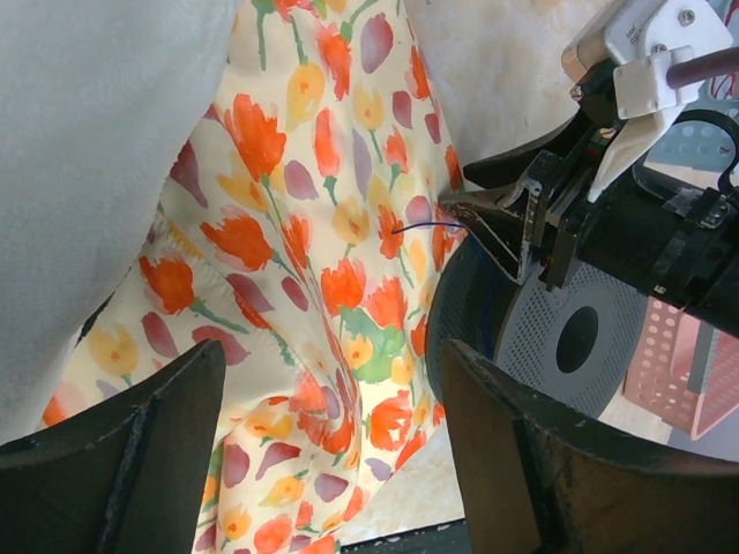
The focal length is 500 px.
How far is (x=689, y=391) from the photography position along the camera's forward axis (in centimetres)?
54.9

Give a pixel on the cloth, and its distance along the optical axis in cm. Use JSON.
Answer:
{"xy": [297, 231], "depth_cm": 28.4}

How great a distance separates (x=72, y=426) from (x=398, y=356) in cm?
28.1

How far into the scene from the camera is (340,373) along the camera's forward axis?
0.253 metres

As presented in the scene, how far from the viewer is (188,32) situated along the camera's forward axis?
9.5 cm

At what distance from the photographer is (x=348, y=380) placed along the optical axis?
0.949 feet

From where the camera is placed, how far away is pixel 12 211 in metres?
0.075

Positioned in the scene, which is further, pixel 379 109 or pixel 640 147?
pixel 379 109

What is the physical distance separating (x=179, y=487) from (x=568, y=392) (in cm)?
36.4

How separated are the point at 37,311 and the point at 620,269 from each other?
25.4cm

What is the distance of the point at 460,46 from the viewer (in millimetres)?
335

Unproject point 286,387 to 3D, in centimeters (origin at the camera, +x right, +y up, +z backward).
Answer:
(-3.5, -4.6, -20.6)

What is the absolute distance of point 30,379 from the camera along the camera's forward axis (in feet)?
0.340

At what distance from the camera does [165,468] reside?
8.9cm

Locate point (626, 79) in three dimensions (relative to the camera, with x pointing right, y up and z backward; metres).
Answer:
(0.093, 0.072, -0.188)

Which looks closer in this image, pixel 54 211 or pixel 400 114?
pixel 54 211

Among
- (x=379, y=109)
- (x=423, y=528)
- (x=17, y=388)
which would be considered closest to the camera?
(x=17, y=388)

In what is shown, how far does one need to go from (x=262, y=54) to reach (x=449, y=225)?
0.185 metres
